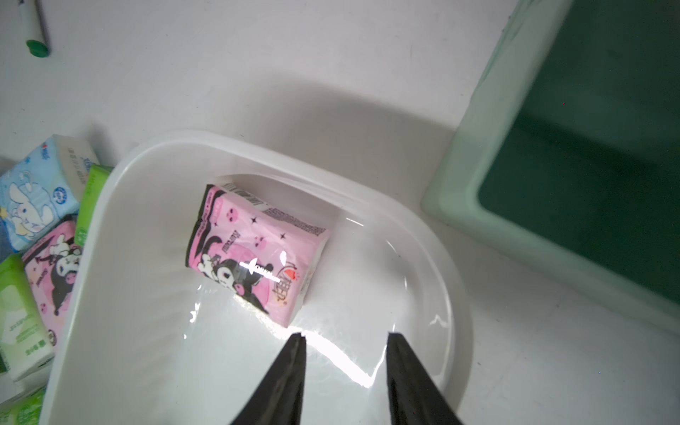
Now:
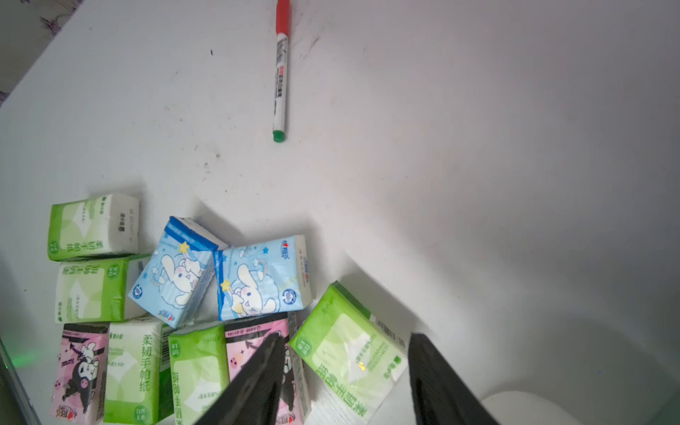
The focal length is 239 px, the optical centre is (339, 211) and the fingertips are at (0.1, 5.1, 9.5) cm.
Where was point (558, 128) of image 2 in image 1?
out of view
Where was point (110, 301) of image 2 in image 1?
out of view
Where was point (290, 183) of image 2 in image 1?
[64, 95]
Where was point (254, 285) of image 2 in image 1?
[26, 199]
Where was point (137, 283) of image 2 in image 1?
out of view
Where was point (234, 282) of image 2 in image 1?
[9, 205]
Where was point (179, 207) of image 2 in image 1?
out of view
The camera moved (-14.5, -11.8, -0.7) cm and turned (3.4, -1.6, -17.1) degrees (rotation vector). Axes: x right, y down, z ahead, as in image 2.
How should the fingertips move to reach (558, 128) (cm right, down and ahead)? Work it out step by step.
Match in image 1: out of view, so can't triangulate
Depth ≈ 18.6 cm
Right of the camera ≈ 17.1 cm
Down from the camera ≈ -6.1 cm
Offset = (right, down, depth) − fingertips = (17.1, -6.1, 18.6) − (0.1, 5.1, 9.5) = (17.0, -11.2, 9.1) cm
Would the fingertips close on that exact spot? no
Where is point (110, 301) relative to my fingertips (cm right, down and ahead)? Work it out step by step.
Match in image 1: out of view, so can't triangulate
Depth ≈ 21.1 cm
Right of the camera ≈ -20.3 cm
Down from the camera ≈ 7.5 cm
Offset = (right, down, depth) − fingertips = (-20.3, 7.5, 21.1) − (0.1, 5.1, 9.5) = (-20.4, 2.4, 11.6) cm
Would the fingertips close on that exact spot? no
